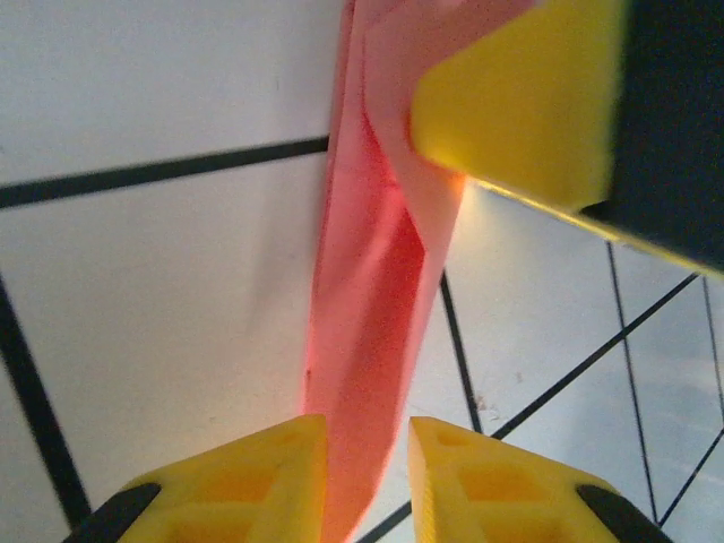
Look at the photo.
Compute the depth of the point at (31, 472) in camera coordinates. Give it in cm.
7.5 cm
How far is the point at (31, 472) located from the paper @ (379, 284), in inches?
3.1 in
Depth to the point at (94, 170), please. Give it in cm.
8.1 cm
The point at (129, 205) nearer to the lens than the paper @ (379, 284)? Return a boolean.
True
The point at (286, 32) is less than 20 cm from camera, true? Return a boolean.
True
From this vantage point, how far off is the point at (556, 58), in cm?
6.6 cm
